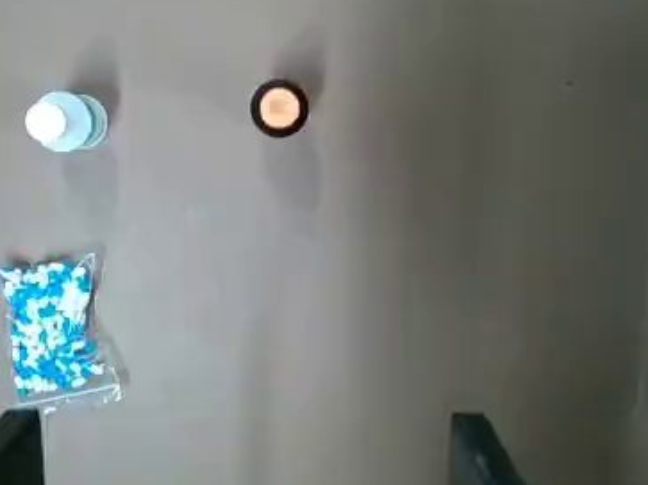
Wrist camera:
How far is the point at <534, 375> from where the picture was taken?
The camera is 647 mm from the point at <534, 375>.
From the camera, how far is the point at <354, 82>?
It's 589 mm away.
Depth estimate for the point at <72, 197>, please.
Approximately 587 mm.
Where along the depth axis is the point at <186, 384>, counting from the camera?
The point at <186, 384> sits about 622 mm away.
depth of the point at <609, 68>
Approximately 604 mm.
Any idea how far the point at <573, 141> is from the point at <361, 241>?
Roughly 206 mm.
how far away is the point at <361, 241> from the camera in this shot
Around 613 mm.
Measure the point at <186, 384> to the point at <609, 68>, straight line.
464 mm
